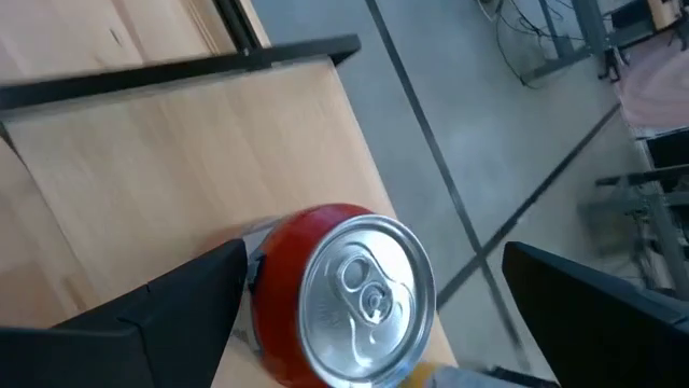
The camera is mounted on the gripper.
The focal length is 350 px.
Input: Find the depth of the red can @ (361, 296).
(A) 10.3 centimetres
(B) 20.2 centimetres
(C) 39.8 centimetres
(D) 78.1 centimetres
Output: A
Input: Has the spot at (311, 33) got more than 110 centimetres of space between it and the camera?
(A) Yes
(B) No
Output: A
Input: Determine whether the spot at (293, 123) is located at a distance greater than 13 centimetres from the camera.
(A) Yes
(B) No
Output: A
